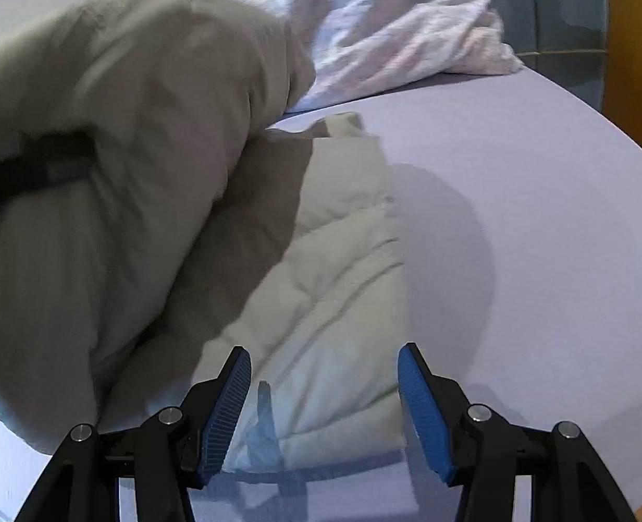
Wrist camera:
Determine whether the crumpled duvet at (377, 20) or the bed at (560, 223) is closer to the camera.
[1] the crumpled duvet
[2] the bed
2
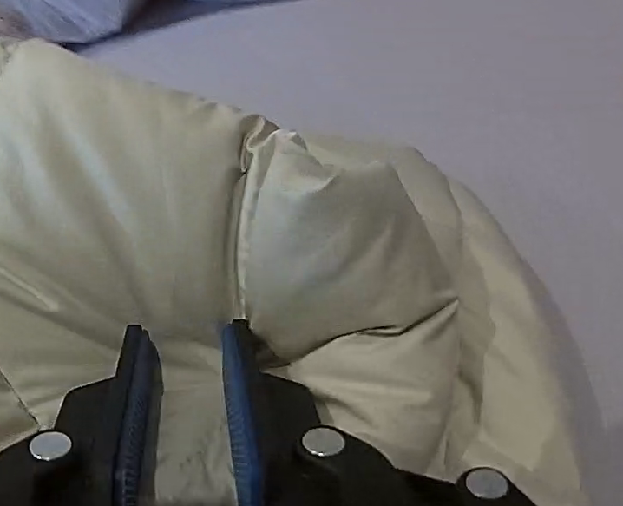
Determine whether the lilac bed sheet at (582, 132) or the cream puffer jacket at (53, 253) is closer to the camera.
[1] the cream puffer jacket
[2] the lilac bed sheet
1
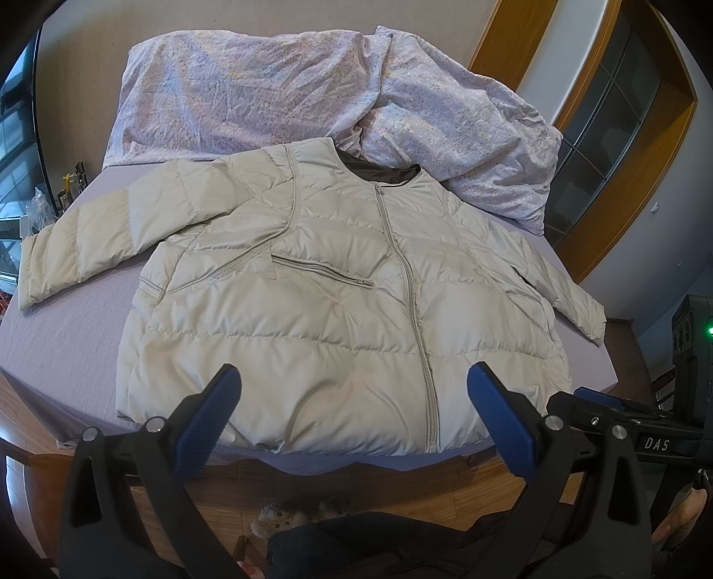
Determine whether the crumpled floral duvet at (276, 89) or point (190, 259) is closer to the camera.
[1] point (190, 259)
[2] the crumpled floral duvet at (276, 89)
1
